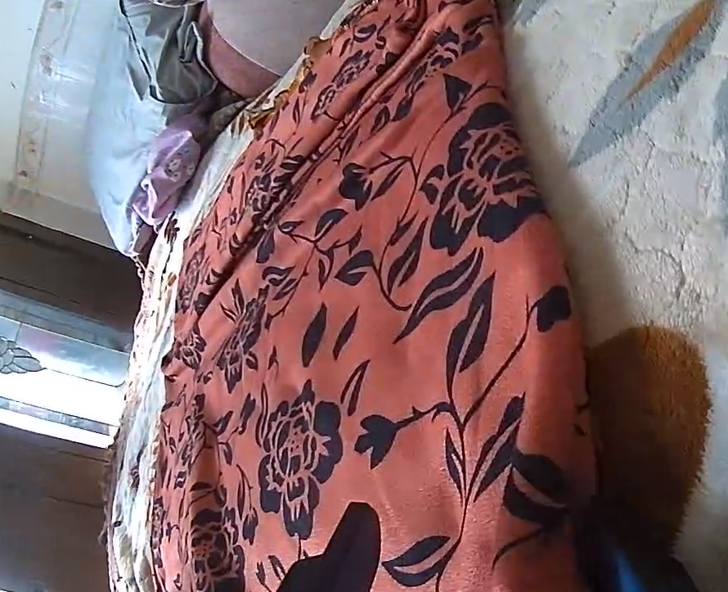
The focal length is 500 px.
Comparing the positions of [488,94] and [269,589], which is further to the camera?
[269,589]

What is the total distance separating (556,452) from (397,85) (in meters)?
0.25

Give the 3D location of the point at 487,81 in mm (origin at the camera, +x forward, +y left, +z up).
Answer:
(193, -47, 91)

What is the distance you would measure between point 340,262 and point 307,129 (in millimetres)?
189

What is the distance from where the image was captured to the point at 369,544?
10.7 cm

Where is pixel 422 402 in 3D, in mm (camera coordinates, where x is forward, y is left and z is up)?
(156, -18, -34)

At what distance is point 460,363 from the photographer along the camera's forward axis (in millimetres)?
145

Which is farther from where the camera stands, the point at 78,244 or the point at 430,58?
the point at 78,244

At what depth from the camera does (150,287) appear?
102.0cm

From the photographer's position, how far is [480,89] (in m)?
0.19

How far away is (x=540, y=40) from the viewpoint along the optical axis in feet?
0.63

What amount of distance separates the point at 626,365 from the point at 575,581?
52 mm

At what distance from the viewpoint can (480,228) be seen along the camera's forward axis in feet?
0.52

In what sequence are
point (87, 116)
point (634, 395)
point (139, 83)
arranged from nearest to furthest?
point (634, 395) → point (139, 83) → point (87, 116)

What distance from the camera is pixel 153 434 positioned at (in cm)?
55.7

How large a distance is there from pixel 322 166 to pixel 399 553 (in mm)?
264

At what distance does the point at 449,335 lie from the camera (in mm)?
155

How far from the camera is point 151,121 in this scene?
823mm

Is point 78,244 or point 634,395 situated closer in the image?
point 634,395

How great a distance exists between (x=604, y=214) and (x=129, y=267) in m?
1.54

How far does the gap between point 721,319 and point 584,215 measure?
0.06m

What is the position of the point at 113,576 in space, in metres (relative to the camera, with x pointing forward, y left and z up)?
(0.659, 0.439, -0.419)

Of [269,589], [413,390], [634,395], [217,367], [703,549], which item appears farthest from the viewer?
[217,367]
